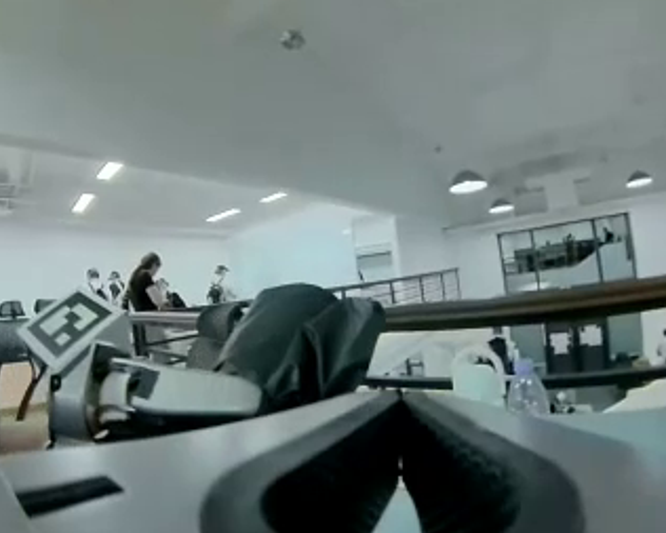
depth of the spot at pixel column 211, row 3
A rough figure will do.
229 cm
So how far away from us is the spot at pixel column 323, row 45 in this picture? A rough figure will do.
294 cm
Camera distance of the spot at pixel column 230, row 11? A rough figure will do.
240 cm
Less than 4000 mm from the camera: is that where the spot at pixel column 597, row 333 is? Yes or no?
no
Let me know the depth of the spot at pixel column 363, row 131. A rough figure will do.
422 cm
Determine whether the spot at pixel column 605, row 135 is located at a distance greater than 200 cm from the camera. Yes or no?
yes
